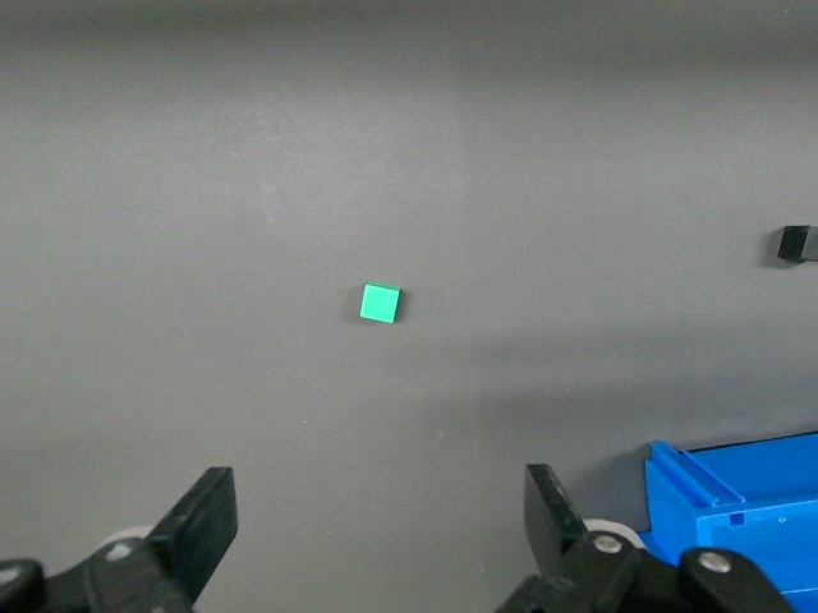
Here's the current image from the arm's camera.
Grasp planning: width of the green cube @ (x=378, y=302)? Reply in plain English.
It's about 3.9 centimeters across.
camera to the green cube @ (x=378, y=302) distance pls
Reply in plain English.
It's roughly 52.8 centimeters from the lens.
What's the depth to the black cube @ (x=794, y=243)? Reply in plain English.
It's roughly 53.4 centimeters from the lens.
